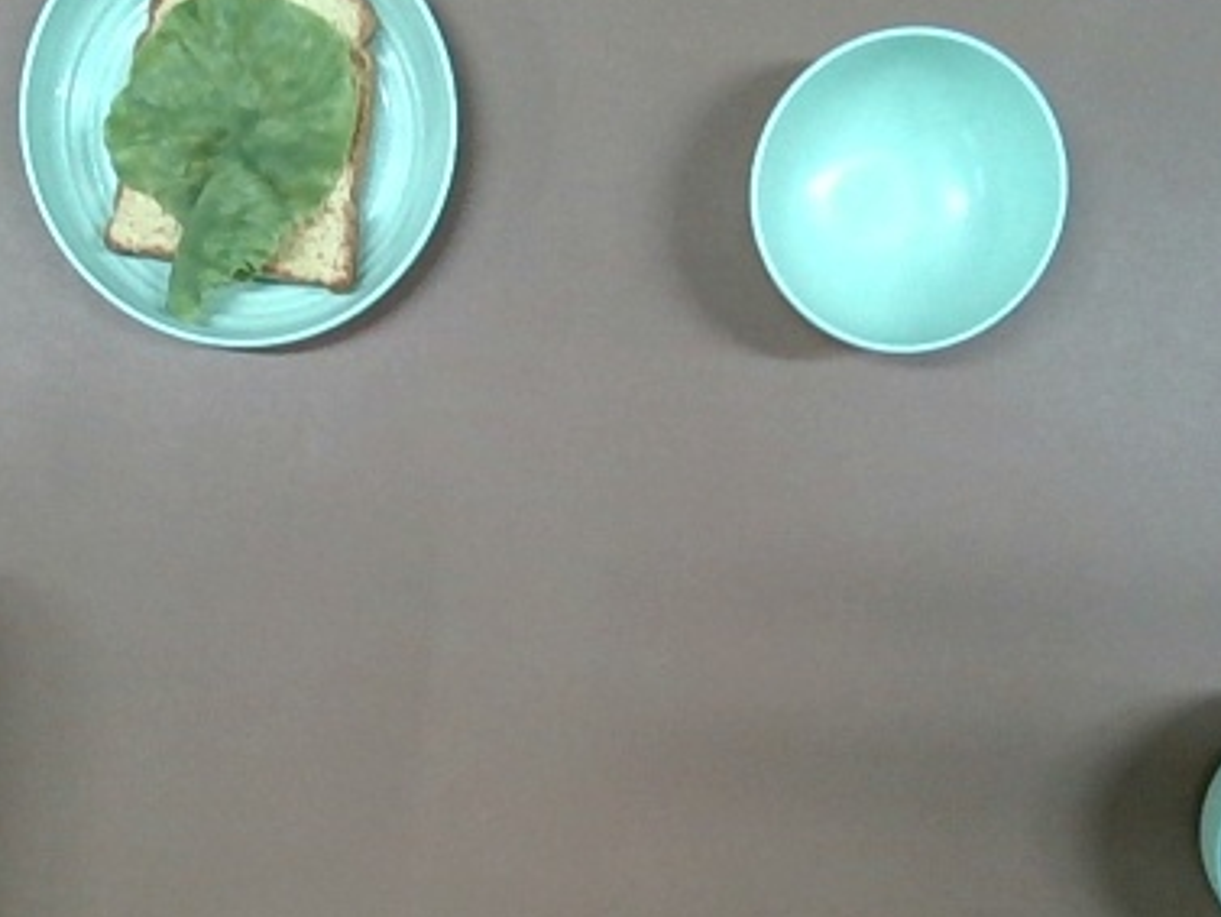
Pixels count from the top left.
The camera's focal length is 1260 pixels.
[INFO] the look-alike green bowl breadth: 5.2 in
[INFO] measured depth of the look-alike green bowl: 22.3 in
